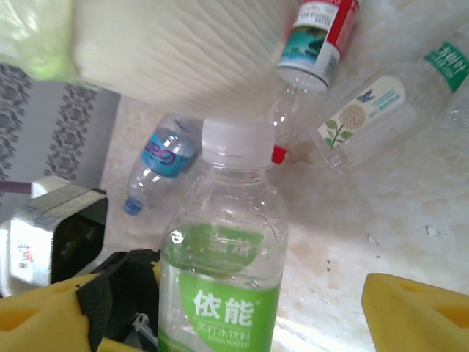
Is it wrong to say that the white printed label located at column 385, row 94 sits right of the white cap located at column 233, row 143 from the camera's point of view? no
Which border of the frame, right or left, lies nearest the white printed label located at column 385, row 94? right
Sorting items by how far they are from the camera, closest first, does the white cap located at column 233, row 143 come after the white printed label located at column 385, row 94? no
